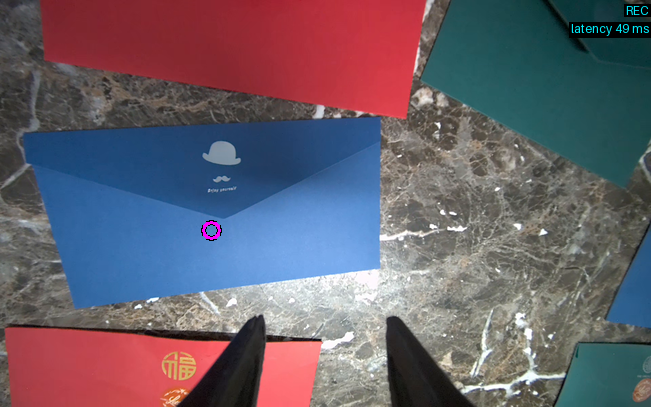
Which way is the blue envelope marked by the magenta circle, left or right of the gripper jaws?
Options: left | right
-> left
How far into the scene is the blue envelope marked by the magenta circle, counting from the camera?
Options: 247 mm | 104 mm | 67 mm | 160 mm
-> 160 mm
